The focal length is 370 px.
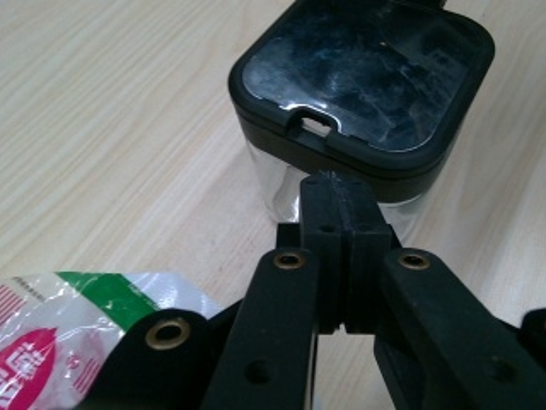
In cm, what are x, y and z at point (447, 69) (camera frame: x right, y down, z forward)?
(5.5, -4.3, 11.2)

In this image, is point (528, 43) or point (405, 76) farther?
point (528, 43)

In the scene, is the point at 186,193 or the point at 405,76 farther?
the point at 186,193

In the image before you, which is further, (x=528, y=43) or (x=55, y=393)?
(x=528, y=43)

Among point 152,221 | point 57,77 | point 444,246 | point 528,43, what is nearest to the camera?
point 444,246

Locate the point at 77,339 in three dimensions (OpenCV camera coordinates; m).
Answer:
(-0.055, 0.038, 0.110)

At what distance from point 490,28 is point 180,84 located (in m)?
0.218

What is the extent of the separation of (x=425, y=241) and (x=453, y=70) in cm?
9.1

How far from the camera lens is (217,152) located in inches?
8.65

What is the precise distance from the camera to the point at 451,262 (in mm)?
171

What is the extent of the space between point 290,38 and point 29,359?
12.4 centimetres

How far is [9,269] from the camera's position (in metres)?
0.199

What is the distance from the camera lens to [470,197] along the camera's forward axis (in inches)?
7.31

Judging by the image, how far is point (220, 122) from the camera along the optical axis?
231 mm

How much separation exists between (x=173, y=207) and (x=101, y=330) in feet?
0.330

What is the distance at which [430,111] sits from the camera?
0.343 feet

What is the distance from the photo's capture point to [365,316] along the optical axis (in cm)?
8.0

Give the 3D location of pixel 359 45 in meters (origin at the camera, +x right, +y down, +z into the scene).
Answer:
(0.029, -0.053, 0.121)

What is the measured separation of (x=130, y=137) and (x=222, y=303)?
0.401 ft

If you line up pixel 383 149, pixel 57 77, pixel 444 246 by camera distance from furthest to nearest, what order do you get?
1. pixel 57 77
2. pixel 444 246
3. pixel 383 149

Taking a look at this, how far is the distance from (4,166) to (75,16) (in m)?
0.143

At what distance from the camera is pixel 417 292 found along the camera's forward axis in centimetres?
6.3

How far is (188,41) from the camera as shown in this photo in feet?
0.896
